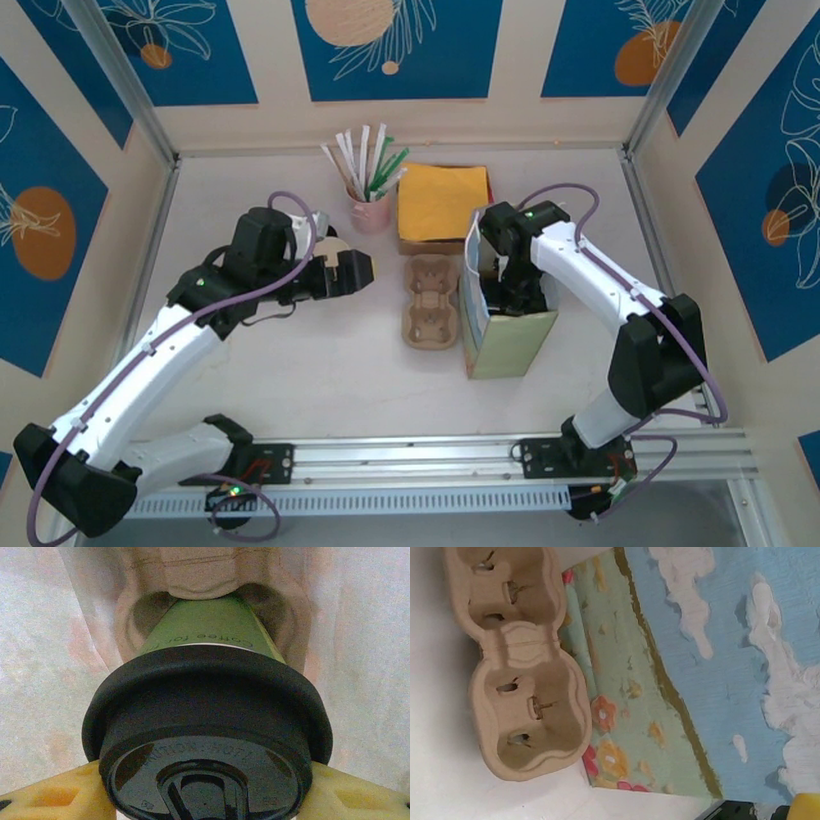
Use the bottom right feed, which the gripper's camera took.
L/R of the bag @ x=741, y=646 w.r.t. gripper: right
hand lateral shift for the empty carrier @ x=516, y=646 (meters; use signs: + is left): +0.052
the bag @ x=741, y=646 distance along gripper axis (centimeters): 16.4
